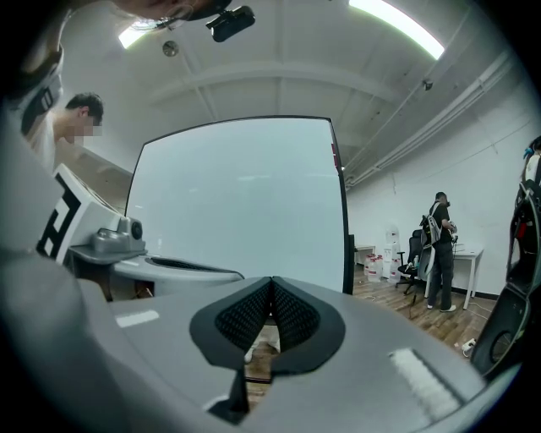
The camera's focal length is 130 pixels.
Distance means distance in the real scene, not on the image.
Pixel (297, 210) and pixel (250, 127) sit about 47.8 cm from each other.
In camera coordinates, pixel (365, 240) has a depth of 418.7 cm.
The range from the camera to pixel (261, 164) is 52.8 cm.
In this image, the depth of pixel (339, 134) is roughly 284.7 cm.
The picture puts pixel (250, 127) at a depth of 56.4 cm.
